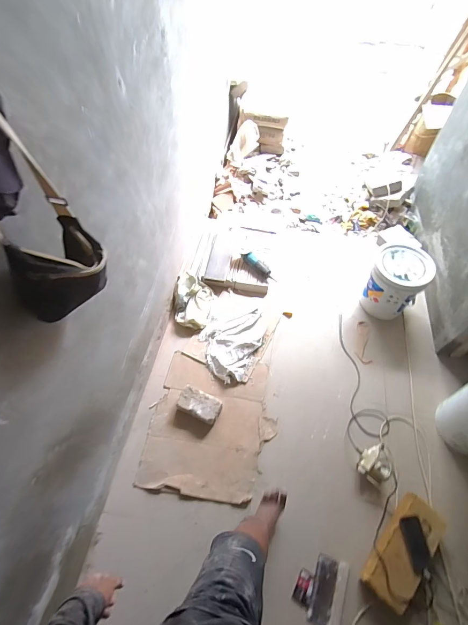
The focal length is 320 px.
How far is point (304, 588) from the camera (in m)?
1.210
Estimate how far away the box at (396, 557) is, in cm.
125.7
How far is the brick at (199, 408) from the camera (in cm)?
151.9
